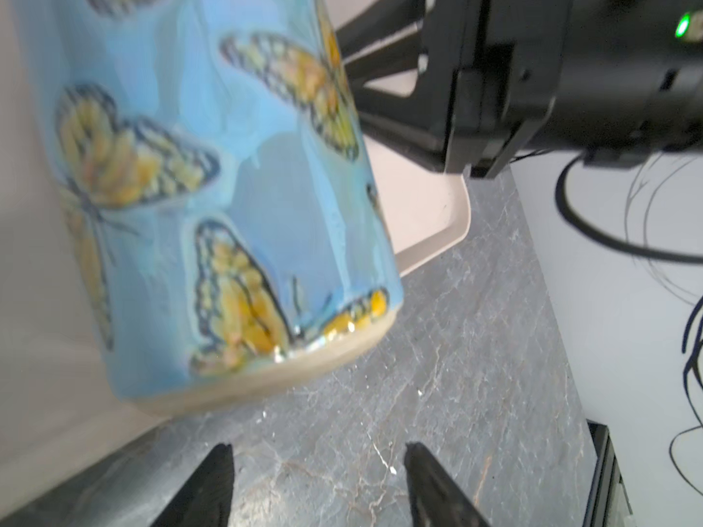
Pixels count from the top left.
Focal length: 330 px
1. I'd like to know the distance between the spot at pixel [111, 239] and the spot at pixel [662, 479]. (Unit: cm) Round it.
66 centimetres
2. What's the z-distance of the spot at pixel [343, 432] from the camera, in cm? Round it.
17 centimetres
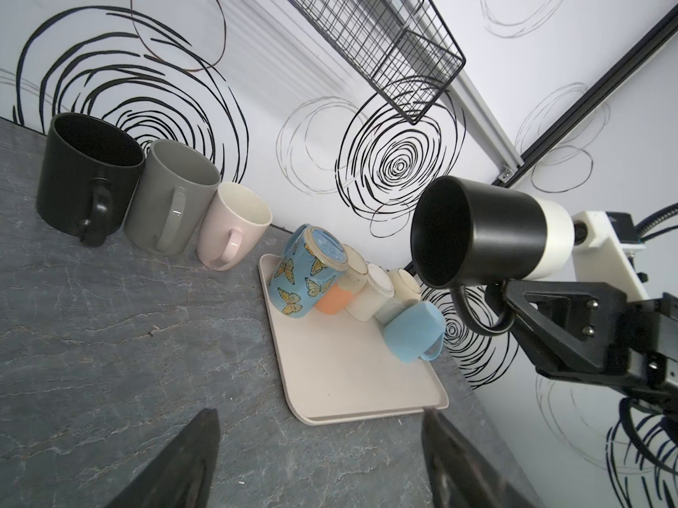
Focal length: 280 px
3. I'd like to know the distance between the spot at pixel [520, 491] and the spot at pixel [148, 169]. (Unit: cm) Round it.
77 centimetres
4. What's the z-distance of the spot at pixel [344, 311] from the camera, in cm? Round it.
55 centimetres
